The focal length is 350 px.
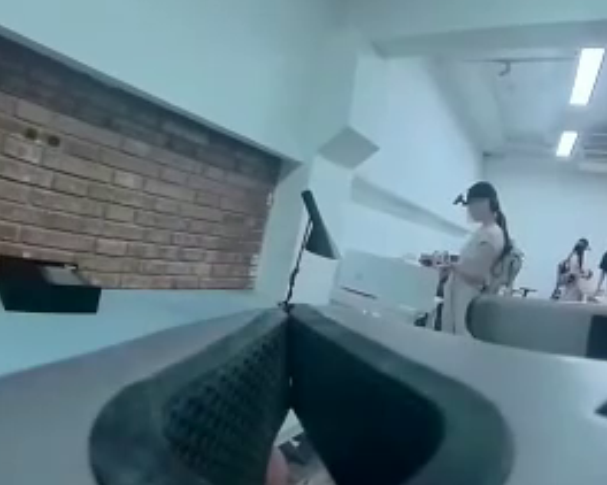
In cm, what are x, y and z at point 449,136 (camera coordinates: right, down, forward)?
(180.8, -121.6, 395.0)

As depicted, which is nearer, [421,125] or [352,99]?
[352,99]

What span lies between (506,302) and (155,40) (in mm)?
1130

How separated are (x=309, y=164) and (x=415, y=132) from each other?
1741 mm

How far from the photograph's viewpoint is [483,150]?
18.660ft

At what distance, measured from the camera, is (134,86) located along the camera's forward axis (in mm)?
898

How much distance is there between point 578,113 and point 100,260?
5368mm

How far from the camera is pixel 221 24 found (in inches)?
42.47

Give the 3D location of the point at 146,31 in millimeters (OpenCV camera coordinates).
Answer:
(-491, -627, 863)

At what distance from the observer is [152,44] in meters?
0.90

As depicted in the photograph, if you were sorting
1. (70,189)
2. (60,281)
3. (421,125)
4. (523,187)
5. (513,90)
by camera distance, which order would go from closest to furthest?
(60,281) → (70,189) → (421,125) → (513,90) → (523,187)

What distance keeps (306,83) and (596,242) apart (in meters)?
5.71

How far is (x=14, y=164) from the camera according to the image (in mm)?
794

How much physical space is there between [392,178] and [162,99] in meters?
2.05

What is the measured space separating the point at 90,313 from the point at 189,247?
54.5 cm

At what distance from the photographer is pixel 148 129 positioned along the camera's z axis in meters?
1.11

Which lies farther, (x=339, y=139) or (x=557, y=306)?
(x=339, y=139)

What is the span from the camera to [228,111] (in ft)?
4.00

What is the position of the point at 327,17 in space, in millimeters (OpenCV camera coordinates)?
(145, -1186, 1583)

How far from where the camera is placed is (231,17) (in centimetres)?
109.9

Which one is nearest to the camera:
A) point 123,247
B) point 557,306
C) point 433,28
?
point 557,306

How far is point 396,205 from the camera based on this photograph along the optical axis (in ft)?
10.01

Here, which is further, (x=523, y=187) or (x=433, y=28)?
(x=523, y=187)
